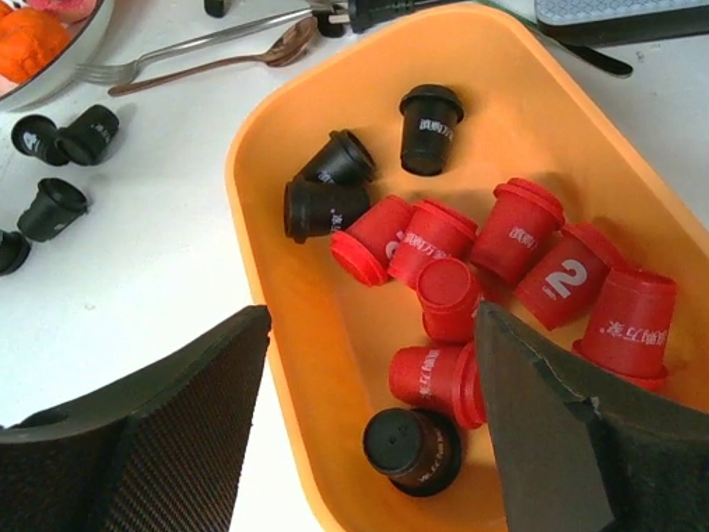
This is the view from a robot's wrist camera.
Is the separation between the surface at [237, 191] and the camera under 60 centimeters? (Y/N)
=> Y
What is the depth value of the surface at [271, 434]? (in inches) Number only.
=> 11.1
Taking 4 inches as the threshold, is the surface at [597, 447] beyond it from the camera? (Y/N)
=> N
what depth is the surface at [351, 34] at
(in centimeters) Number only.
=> 39.6
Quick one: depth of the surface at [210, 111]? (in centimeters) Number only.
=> 41.7
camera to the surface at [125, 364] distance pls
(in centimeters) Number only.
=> 33.8
